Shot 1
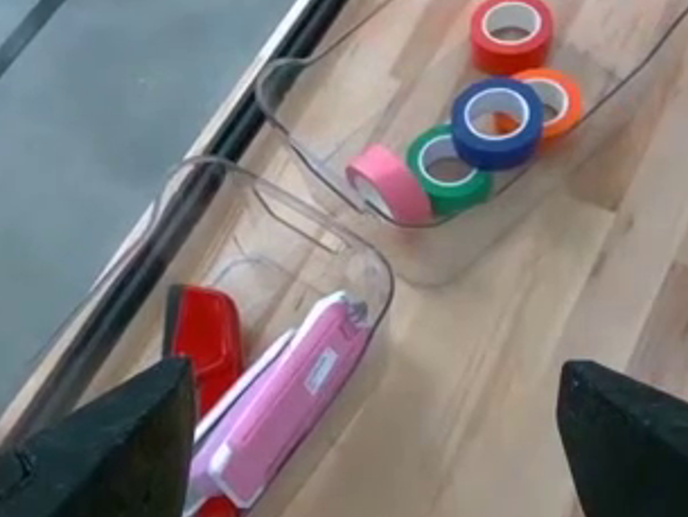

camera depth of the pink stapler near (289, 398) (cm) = 39.2
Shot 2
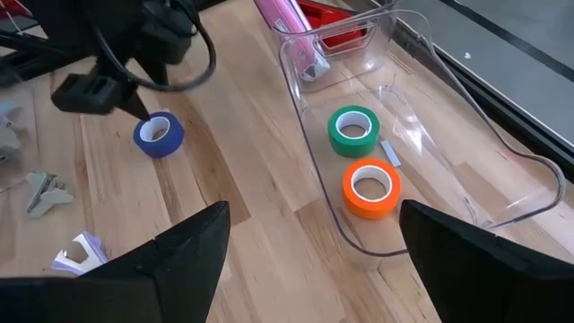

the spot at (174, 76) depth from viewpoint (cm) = 47.9
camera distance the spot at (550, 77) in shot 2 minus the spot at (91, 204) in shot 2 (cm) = 109.6
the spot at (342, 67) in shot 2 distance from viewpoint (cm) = 44.3
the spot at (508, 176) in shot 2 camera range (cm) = 32.2
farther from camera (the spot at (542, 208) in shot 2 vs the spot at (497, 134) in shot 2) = spot at (497, 134) in shot 2
